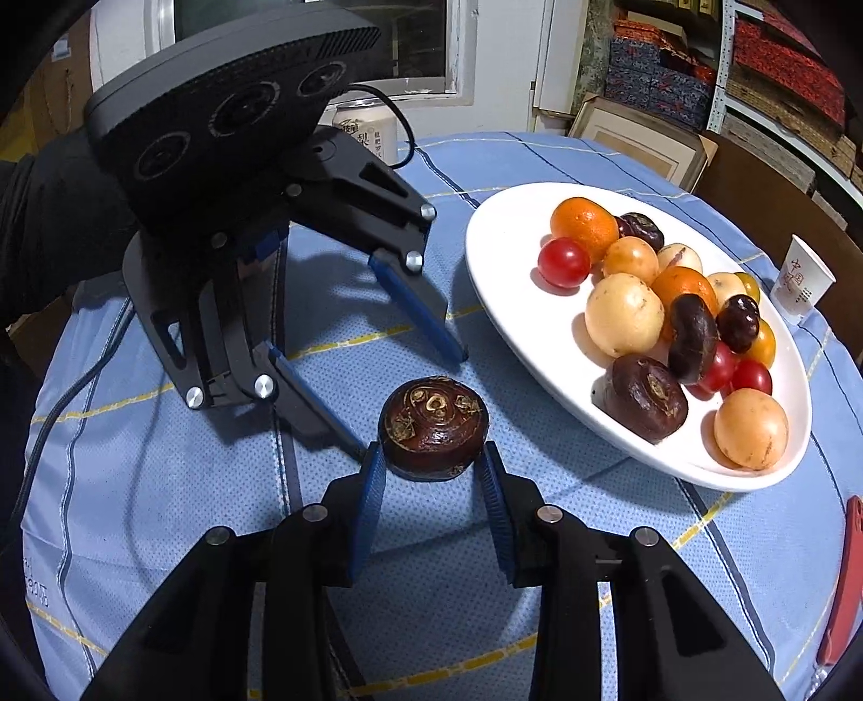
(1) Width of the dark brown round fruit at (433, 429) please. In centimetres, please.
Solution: 4.1 centimetres.
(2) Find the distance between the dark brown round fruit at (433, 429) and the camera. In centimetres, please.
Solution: 11.6 centimetres.
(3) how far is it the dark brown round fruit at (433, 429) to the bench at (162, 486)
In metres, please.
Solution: 0.140 metres.
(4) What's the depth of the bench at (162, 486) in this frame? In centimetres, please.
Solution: 11.6 centimetres.
